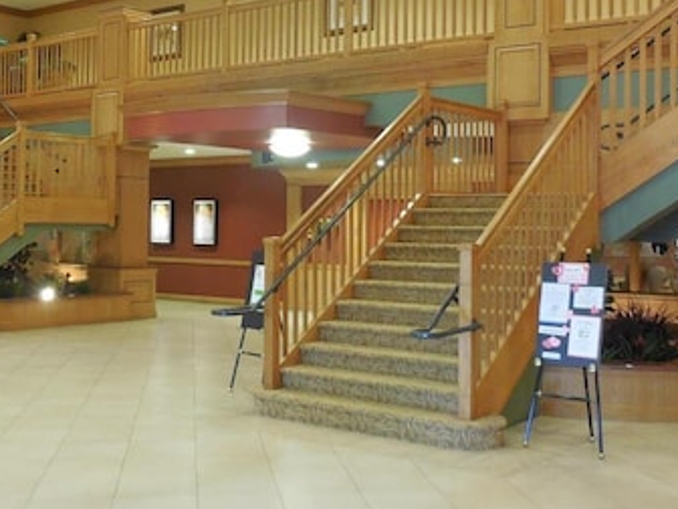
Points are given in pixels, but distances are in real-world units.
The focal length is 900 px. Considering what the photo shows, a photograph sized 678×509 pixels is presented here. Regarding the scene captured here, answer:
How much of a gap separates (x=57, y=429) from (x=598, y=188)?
15.3 ft

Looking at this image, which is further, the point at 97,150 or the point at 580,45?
the point at 97,150

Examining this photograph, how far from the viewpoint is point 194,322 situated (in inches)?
532

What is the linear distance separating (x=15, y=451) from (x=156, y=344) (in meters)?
5.18

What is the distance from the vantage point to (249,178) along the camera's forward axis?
17.1 metres

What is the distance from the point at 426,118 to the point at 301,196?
322 inches

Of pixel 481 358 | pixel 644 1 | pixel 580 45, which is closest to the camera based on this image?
pixel 481 358

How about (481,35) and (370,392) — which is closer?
(370,392)

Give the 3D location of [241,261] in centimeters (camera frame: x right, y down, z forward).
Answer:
(-190, 12, 1735)

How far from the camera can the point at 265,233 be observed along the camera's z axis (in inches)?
667

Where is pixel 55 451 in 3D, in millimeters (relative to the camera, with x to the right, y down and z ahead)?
(-1836, 1266, 5819)

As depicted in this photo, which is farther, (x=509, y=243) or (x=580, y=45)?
(x=580, y=45)

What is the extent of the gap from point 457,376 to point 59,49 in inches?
387

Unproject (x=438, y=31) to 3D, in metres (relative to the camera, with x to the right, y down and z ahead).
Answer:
(1.34, -3.00, 11.92)

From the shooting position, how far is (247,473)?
5.40 meters

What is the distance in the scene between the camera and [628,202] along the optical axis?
7.41 metres

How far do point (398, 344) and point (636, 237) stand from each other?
2.63 m

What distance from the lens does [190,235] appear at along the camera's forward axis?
18122 mm

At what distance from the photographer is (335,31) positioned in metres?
10.9

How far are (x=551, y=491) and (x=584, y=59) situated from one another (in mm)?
4797

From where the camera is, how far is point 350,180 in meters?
7.48

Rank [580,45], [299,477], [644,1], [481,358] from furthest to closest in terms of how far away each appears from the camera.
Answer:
[644,1] → [580,45] → [481,358] → [299,477]

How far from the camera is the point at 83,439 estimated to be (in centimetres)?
616
